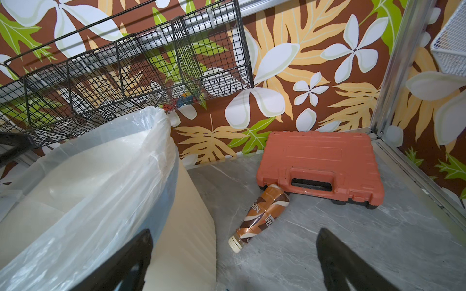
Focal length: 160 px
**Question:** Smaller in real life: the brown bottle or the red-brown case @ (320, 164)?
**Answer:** The brown bottle

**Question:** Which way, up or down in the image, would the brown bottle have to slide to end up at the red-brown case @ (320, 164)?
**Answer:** Up

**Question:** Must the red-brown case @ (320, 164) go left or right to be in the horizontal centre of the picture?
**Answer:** Left

